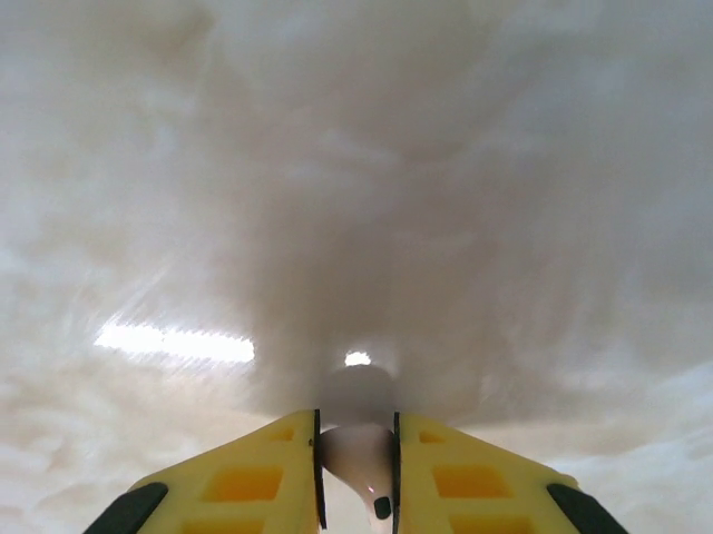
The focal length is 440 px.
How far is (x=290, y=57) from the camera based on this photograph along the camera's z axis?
0.222ft

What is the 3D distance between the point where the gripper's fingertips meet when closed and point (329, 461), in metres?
0.008

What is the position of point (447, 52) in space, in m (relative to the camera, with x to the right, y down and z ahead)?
(0.014, -0.034, 0.067)

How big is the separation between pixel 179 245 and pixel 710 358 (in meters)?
0.107

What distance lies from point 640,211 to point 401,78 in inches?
1.87

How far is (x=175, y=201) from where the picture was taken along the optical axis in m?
0.078

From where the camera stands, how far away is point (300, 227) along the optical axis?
7.9 centimetres

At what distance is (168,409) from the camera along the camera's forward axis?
0.320ft

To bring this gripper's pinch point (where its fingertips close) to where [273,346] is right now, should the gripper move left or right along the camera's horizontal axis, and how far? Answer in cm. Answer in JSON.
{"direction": "left", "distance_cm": 1.8}

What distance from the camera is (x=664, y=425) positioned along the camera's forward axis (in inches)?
3.74

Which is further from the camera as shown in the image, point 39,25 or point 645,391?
point 645,391

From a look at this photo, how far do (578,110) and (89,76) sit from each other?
79 millimetres

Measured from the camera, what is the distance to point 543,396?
0.093 metres

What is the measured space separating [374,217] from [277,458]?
44mm

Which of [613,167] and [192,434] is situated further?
[192,434]

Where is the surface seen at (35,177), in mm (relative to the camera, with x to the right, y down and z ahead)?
(-57, -17, 77)

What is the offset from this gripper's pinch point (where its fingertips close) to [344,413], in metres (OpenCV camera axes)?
(-0.003, -0.004, 0.003)

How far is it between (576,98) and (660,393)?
6.5cm

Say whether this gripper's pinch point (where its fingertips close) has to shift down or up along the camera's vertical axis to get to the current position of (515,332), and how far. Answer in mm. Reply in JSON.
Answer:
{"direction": "up", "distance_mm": 23}

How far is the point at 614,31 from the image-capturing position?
0.065m

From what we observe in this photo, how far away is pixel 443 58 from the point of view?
0.220 ft

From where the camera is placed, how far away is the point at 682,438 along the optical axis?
96 mm

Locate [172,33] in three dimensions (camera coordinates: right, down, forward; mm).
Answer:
(-28, -37, 67)

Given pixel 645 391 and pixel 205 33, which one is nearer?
pixel 205 33
